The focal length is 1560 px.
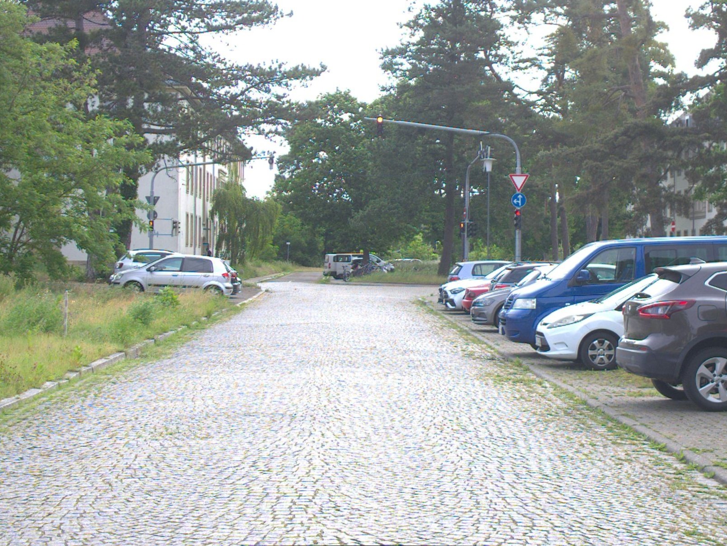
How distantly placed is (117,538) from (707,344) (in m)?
9.29

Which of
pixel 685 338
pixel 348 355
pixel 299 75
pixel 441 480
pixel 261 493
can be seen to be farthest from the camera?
pixel 299 75

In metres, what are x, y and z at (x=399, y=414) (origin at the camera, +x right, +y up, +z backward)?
(0.34, -1.35, -14.96)

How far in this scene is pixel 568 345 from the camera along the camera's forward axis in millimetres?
22864

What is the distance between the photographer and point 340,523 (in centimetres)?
880

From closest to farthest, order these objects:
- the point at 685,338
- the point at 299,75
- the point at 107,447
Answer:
the point at 107,447, the point at 685,338, the point at 299,75

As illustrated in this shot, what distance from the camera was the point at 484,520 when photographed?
916 centimetres

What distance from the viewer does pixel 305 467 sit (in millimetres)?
11253

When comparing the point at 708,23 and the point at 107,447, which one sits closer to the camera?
the point at 107,447

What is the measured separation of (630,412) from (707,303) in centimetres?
140

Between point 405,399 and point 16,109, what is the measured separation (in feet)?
104

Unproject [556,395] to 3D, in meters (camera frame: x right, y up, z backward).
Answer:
(2.34, -1.47, -18.87)

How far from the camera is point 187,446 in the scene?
12.5 m

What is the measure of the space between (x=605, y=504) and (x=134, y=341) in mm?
15851

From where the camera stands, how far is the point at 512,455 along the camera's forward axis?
12202 millimetres

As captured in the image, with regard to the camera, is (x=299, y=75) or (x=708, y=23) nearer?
(x=708, y=23)

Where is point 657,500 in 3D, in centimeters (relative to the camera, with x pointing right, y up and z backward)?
(194, -149, -1029)

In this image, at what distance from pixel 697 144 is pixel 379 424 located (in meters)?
35.6

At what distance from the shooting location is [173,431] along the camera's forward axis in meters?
13.7

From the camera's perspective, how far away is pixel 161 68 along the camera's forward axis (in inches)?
2588

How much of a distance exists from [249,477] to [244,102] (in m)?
59.4

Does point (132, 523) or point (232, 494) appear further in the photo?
point (232, 494)

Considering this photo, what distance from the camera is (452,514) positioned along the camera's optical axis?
9301 mm
